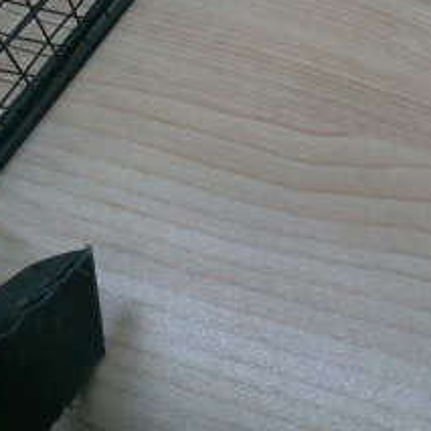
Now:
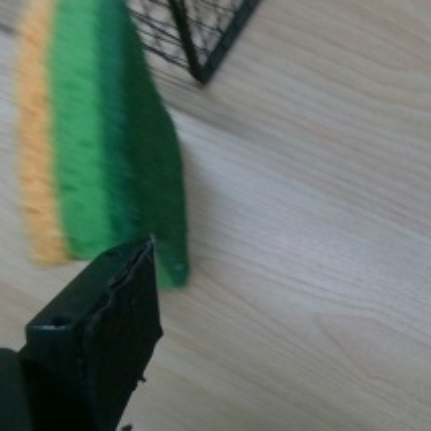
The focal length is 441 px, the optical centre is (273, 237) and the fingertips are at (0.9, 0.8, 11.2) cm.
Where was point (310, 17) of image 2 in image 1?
[171, 73]
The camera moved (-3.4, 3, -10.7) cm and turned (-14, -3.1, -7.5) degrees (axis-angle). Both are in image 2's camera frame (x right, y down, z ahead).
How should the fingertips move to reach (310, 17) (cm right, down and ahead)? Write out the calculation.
Same point in image 1: (171, 73)
Lens distortion: small
Corrected for the turn = (171, 73) rotated by (14, 3.1, 7.5) degrees = (216, -75)
Parallax in x = 216 − 310 = -94 px
Pixels from centre = 216 − 273 = -57 px
Depth = (focal length × move right − pixels from centre × move ahead) ÷ parallax = (441 × (-3.4) − (-57) × (-10.7)) ÷ (-94) = (-1499.4 − 609.9) ÷ (-94) = -2109.3 ÷ (-94) = 22.4 cm
Right of the camera = (x − centre x) × depth ÷ focal length = (310 − 273) × 22.4 ÷ 441 = 1.9 cm
Down from the camera = (y − centre y) × depth ÷ focal length = (17 − 237) × 22.4 ÷ 441 = -11.2 cm
From the fingertips = (right, down, depth) − fingertips = (1.9, -11.2, 22.4) − (0.9, 0.8, 11.2) = (1.0, -12.0, 11.2) cm
Between the fingers? no
